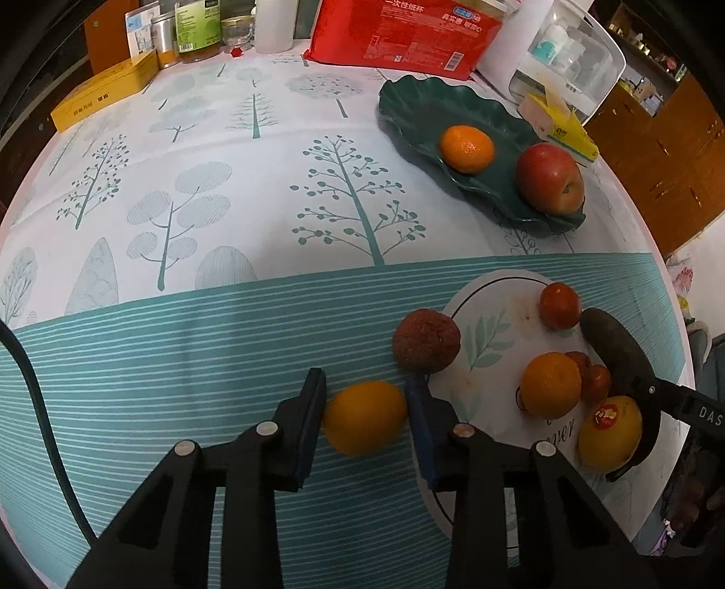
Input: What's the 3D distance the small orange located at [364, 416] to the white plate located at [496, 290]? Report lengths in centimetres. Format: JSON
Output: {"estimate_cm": 12.8}
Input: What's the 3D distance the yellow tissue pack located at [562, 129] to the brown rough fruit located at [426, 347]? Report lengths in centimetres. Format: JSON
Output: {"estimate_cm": 42.7}
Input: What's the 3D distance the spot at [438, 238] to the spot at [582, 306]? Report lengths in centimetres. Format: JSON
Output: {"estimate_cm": 15.2}
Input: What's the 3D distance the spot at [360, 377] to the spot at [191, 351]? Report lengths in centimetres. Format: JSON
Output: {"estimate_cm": 8.8}
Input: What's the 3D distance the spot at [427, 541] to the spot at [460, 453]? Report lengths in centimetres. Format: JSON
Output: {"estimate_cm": 9.1}
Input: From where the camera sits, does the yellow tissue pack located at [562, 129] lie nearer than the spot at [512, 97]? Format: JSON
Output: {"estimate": true}
